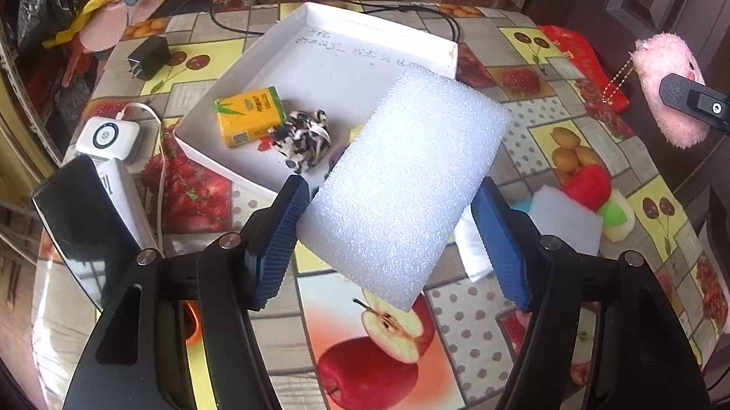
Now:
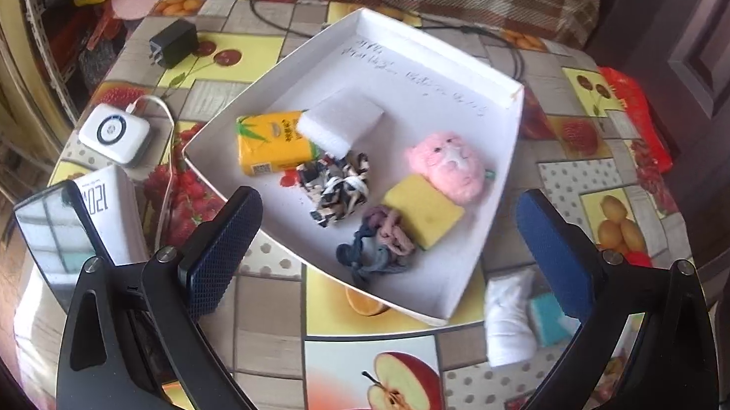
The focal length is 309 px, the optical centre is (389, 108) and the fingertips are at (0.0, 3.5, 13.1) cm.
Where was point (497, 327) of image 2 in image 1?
[469, 238]
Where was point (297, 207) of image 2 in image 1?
[275, 165]
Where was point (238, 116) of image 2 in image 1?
[215, 99]
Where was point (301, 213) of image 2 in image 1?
[279, 169]
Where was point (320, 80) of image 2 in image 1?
[280, 65]
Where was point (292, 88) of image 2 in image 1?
[257, 75]
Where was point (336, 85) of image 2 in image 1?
[294, 67]
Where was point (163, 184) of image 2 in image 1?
[158, 171]
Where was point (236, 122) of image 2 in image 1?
[214, 104]
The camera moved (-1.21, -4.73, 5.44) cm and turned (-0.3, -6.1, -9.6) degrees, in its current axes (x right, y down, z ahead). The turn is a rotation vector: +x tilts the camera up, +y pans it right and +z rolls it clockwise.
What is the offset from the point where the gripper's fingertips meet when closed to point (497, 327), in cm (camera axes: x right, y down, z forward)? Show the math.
Same point in image 1: (469, 238)
Lens distortion: too large to triangulate
Estimated depth ≈ 18.2 cm
Right of the camera ≈ 8.4 cm
Down from the camera ≈ 17.0 cm
From the fingertips = (right, down, depth) − fingertips = (8.4, 17.0, 18.2) − (0.0, 3.5, 13.1) = (8.4, 13.5, 5.1) cm
If I closed now, would that point be between the fingertips? no
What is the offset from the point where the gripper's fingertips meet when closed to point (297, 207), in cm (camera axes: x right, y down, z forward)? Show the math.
Same point in image 1: (275, 165)
Lens distortion: too large to triangulate
Estimated depth ≈ 24.9 cm
Right of the camera ≈ -8.0 cm
Down from the camera ≈ 8.7 cm
From the fingertips = (right, down, depth) − fingertips = (-8.0, 8.7, 24.9) − (0.0, 3.5, 13.1) = (-8.0, 5.2, 11.8) cm
If I closed now, would that point be between the fingertips? no
